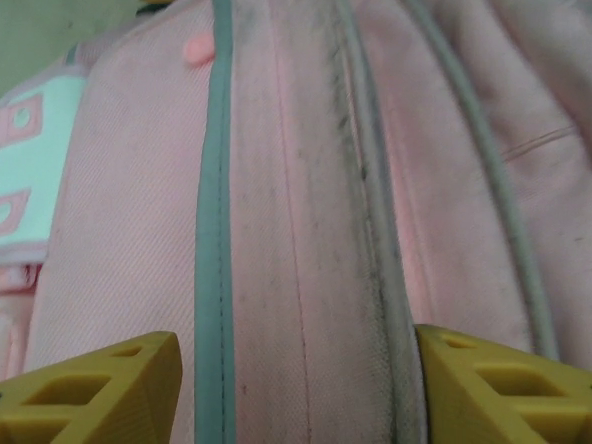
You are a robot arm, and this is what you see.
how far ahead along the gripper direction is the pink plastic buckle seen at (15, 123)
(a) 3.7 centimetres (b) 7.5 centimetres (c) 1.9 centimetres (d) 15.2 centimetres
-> d
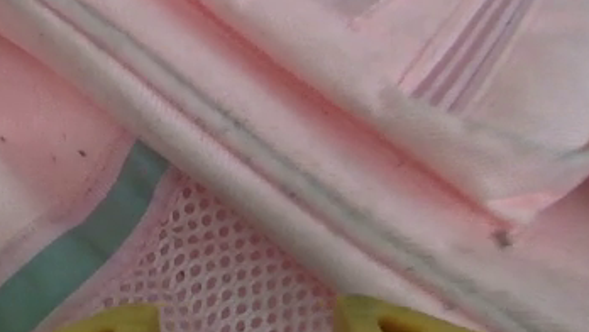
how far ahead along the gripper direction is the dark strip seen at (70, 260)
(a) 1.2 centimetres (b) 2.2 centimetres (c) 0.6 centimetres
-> b
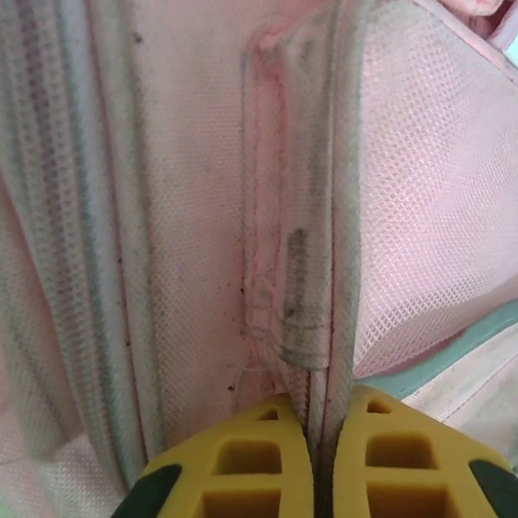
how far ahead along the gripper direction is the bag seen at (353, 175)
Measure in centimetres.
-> 0.5 centimetres.
